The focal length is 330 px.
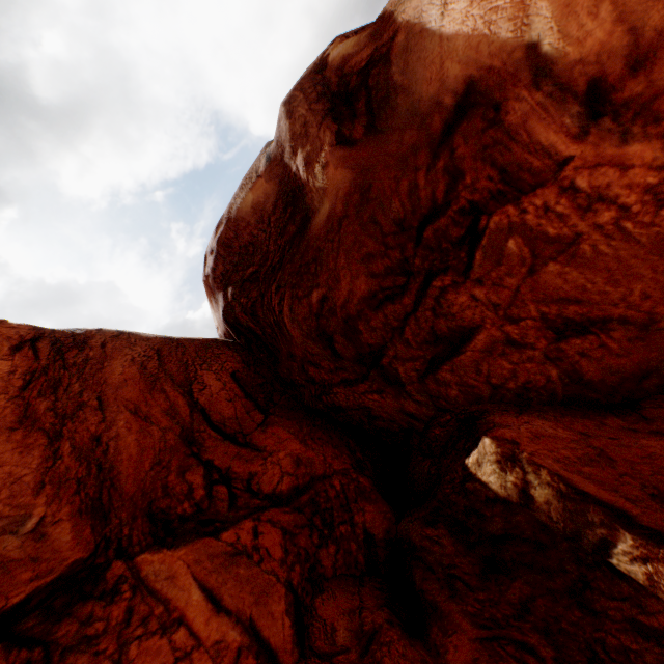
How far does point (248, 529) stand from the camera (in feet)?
21.8

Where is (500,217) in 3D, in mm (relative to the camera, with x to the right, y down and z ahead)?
(3071, -2088, 6047)

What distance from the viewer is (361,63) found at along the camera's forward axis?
8102 mm

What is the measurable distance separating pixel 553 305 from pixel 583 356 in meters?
1.30

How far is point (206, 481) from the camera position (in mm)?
7410

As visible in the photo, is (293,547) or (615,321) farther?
(293,547)

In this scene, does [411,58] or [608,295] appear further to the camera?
[411,58]

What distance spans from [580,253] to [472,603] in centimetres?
590

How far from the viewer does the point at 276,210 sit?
10961 millimetres

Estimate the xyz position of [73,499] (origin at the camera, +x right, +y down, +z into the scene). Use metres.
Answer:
(-4.94, 3.20, 6.34)

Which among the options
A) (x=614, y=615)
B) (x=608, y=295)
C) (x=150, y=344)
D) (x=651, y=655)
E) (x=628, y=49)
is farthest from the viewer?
(x=150, y=344)

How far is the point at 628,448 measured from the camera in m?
5.65

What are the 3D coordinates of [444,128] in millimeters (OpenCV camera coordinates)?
(2336, -4231, 6891)

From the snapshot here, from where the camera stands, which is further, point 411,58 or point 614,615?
point 411,58

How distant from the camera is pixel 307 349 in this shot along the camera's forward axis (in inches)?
406

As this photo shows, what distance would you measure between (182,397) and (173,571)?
4577 millimetres

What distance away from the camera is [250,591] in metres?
5.67

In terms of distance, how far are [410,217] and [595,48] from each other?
348 cm

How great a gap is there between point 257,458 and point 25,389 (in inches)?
224

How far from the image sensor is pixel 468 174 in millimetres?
6305

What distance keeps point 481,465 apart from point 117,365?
9.57 metres

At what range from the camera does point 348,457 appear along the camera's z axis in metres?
9.80

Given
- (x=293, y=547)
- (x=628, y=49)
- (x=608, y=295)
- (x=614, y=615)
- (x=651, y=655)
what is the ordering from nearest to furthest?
(x=651, y=655) < (x=614, y=615) < (x=628, y=49) < (x=608, y=295) < (x=293, y=547)
